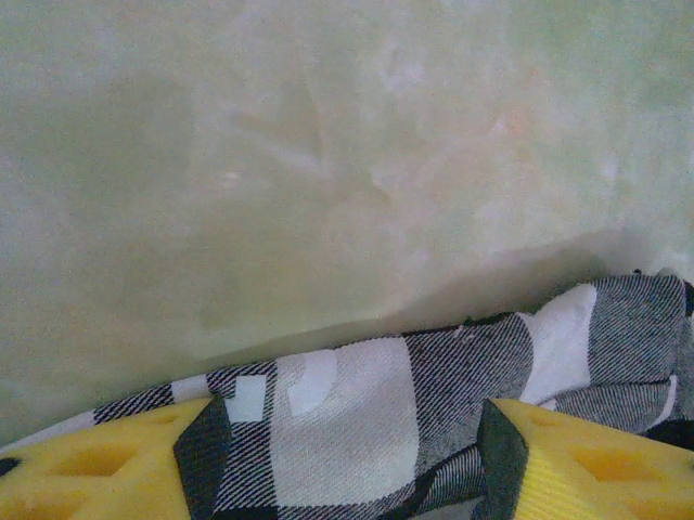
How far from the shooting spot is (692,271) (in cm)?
18.8

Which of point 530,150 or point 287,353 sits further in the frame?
point 530,150

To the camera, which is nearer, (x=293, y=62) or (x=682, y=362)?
(x=293, y=62)

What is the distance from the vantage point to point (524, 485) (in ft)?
0.23

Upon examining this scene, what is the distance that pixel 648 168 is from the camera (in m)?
0.15

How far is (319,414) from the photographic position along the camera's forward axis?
0.312 ft

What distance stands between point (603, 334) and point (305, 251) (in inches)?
3.88

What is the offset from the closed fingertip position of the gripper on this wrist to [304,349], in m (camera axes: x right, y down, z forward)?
(-0.011, -0.008, 0.006)

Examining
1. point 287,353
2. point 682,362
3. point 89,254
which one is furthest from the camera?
point 682,362

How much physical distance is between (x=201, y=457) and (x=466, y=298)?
80mm

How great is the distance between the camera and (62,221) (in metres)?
0.07

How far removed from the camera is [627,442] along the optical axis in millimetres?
69

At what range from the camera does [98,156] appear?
0.07m

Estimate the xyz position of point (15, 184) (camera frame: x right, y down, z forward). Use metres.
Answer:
(-0.053, -0.012, 0.068)

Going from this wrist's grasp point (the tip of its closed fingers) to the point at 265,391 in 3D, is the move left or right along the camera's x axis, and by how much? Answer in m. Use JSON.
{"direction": "left", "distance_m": 0.019}

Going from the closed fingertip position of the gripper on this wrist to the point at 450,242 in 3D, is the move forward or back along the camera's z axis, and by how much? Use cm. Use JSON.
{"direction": "forward", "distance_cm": 2.0}

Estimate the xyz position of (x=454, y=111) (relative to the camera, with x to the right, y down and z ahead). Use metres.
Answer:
(0.027, -0.037, 0.105)

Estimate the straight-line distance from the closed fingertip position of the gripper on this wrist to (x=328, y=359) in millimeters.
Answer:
9

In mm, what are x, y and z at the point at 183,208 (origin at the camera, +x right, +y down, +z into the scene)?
(-31, -10, 81)

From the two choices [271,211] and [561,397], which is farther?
[561,397]

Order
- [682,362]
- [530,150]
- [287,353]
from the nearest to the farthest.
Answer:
[287,353]
[530,150]
[682,362]

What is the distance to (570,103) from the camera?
0.409 ft

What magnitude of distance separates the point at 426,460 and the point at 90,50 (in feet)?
0.36

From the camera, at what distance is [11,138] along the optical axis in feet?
0.22

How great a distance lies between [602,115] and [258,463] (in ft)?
0.46
